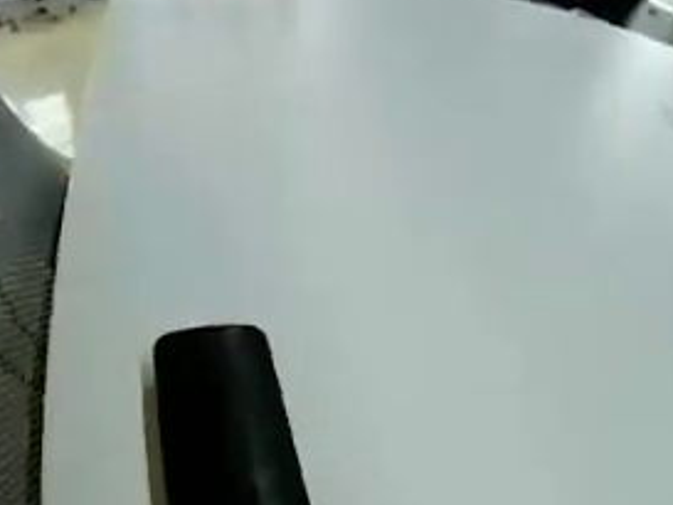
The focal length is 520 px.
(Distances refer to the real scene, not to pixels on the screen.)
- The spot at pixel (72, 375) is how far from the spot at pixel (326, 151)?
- About 181 mm.
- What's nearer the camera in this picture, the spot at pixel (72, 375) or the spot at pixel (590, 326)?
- The spot at pixel (72, 375).
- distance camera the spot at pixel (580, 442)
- About 161 mm.
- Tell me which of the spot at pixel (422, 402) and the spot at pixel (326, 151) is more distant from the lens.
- The spot at pixel (326, 151).
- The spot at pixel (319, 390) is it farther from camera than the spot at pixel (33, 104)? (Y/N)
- N.
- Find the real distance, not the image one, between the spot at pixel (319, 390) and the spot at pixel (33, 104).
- About 2373 mm.
